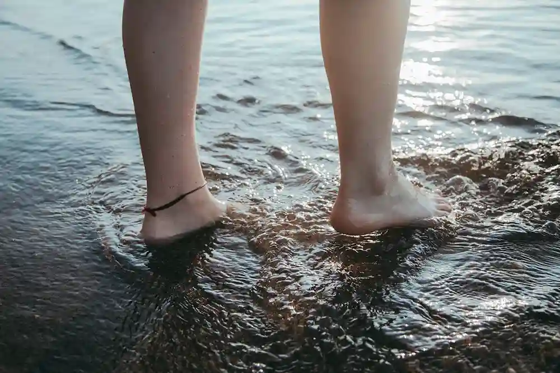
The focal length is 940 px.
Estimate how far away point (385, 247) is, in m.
1.172
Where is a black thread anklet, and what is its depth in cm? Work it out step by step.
Position in the image: (171, 203)
Edges: (142, 213), (207, 183)
Size in pixels = sqrt((207 - 142)^2 + (213 - 183)^2) = 72 px
Real size ≈ 9.0 cm
Distance from the camera = focal length * real size / size in pixels = 940 * 9.0 / 72 = 117.5 cm
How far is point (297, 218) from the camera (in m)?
1.244
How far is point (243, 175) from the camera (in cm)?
140.3
